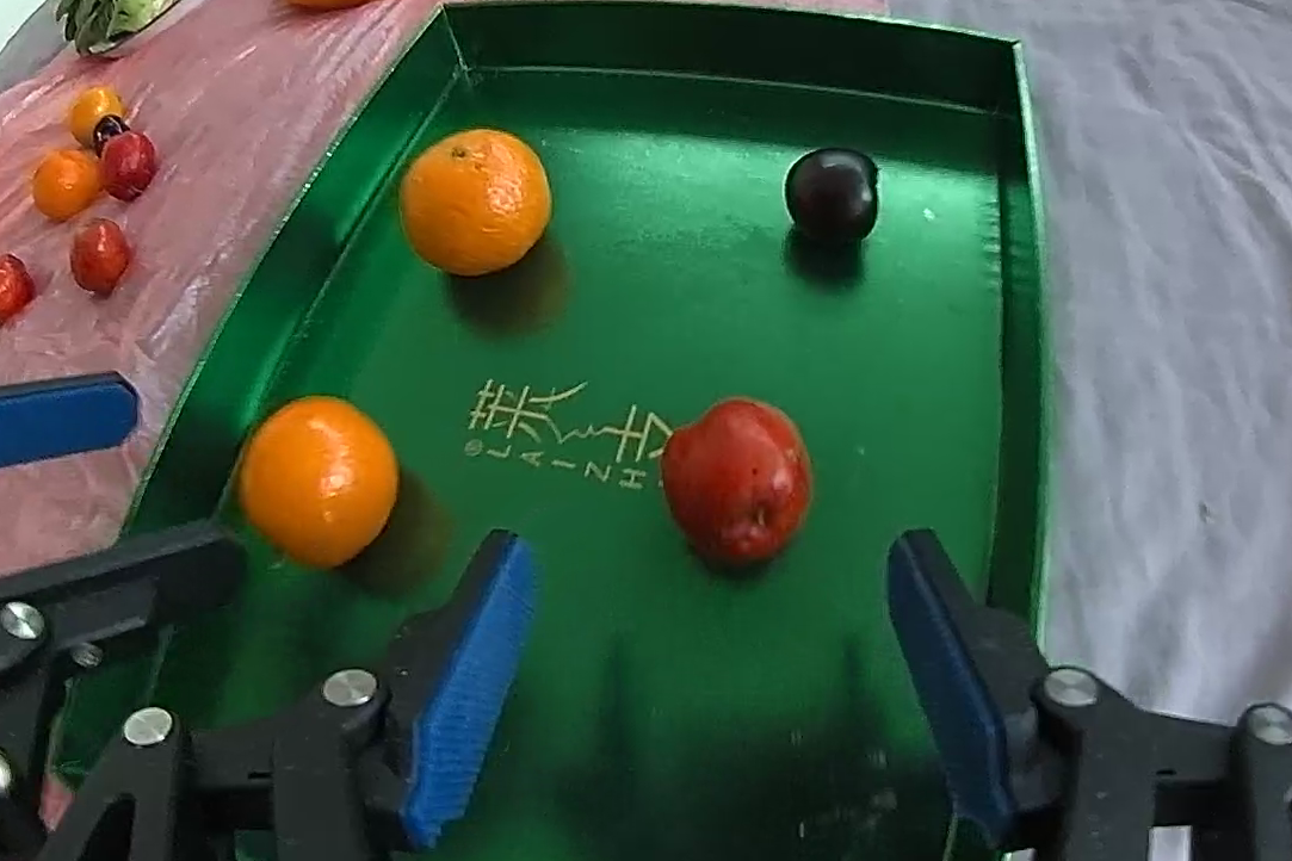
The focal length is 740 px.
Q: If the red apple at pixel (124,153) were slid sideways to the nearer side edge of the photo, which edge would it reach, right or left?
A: left
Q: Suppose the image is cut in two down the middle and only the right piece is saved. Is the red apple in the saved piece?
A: no
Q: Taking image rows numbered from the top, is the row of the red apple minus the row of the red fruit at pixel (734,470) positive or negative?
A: negative
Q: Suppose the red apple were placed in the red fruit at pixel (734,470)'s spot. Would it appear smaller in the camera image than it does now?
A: no
